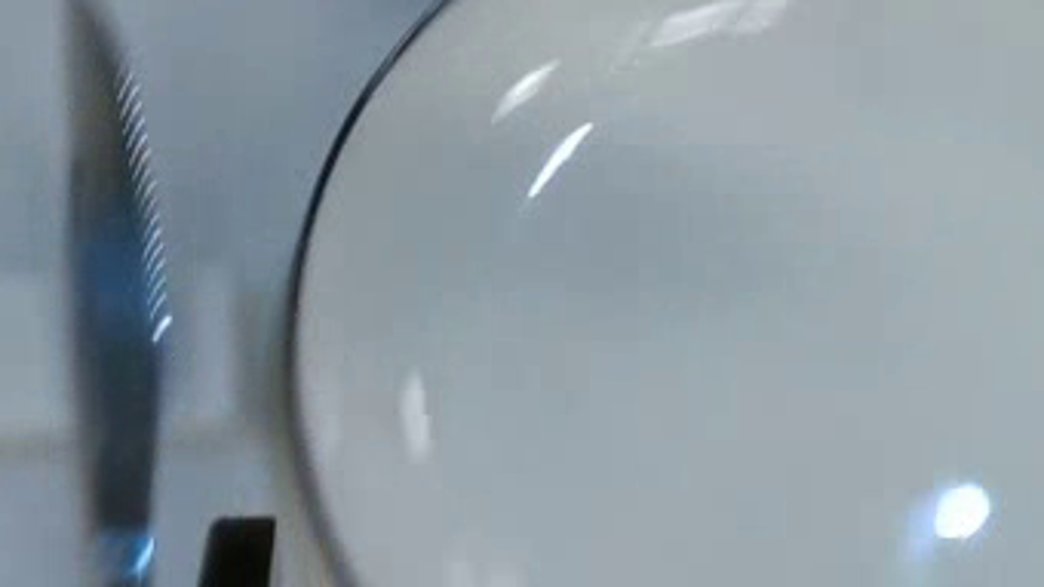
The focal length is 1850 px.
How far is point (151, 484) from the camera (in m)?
0.344
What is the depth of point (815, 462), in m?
0.332
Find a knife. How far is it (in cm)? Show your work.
Pixel: (121, 321)
Edge pixels: (70, 317), (168, 313)
Size in the image = sqrt((168 - 70)**2 + (317 - 313)**2) = 98 px
Real size ~ 1.9 cm
Distance = focal length * real size / size in the image = 1850 * 1.9 / 98 = 35.9 cm
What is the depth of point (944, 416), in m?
0.332
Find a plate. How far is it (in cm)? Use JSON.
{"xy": [830, 225], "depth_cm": 34.2}
